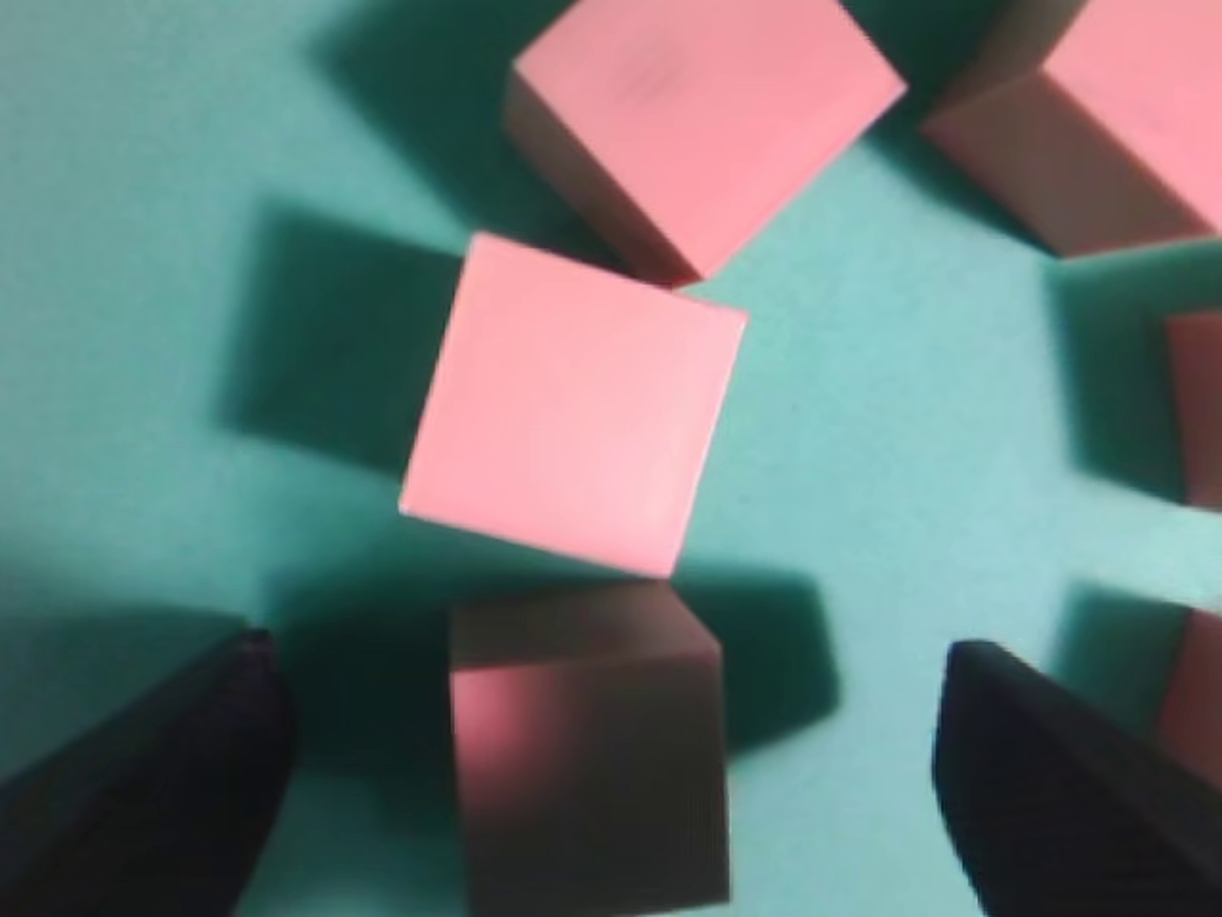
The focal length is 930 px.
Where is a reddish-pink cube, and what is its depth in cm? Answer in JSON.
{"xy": [1194, 335], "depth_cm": 13.6}
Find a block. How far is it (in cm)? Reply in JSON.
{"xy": [583, 377], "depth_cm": 9.5}
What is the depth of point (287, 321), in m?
0.118
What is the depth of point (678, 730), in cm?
10.2
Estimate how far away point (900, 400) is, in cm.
13.3
